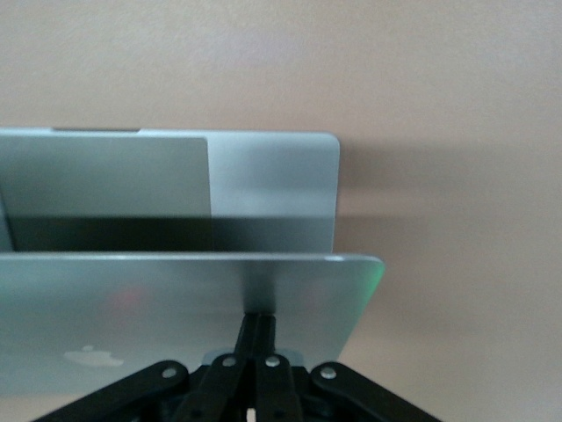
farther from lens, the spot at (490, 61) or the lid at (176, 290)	spot at (490, 61)
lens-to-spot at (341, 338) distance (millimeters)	172
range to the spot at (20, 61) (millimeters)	200
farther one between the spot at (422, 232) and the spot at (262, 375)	spot at (422, 232)
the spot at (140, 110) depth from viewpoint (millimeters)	212
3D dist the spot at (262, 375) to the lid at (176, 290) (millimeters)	55
